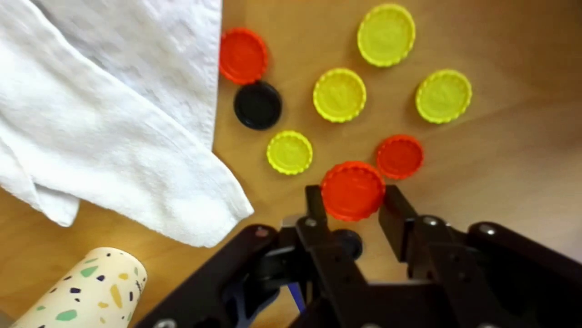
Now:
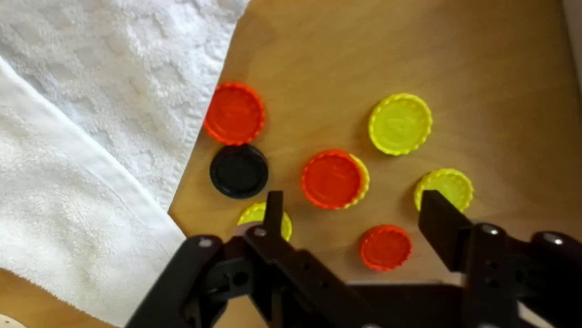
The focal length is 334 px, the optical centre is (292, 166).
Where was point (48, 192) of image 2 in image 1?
[124, 146]
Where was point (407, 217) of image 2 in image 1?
[414, 124]
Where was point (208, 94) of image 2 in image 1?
[215, 42]
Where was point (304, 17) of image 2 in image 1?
out of view
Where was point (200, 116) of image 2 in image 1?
[214, 63]
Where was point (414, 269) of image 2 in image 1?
[430, 173]
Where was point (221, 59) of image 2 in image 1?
[217, 9]
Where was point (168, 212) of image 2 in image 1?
[212, 150]
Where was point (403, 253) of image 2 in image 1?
[417, 160]
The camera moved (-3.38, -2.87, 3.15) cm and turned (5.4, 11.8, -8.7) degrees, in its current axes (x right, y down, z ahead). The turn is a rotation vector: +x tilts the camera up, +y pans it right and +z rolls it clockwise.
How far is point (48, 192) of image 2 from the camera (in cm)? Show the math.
In image 1: (124, 146)
Lens distortion: small
Without the rotation = (124, 146) rotated by (-5.4, -11.8, 8.7) degrees = (31, 143)
Parallax in y = 143 - 192 = -49 px
Pixels from centre = 143 - 166 = -23 px
Depth = (focal length * move down - pixels from centre * move ahead) / parallax = (334 * (-2.87) - (-23) * 3.15) / (-49) = (-958.58 - (-72.45)) / (-49) = -886.13 / (-49) = 18.1 cm
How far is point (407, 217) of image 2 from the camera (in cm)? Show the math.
In image 1: (414, 124)
Lens distortion: small
Without the rotation = (414, 124) rotated by (-5.4, -11.8, 8.7) degrees = (343, 170)
Parallax in x = 343 - 407 = -64 px
Pixels from centre = 343 - 292 = 51 px
Depth = (focal length * move right - pixels from centre * move ahead) / parallax = (334 * (-3.38) - 51 * 3.15) / (-64) = (-1128.92 - 160.65) / (-64) = -1289.57 / (-64) = 20.1 cm
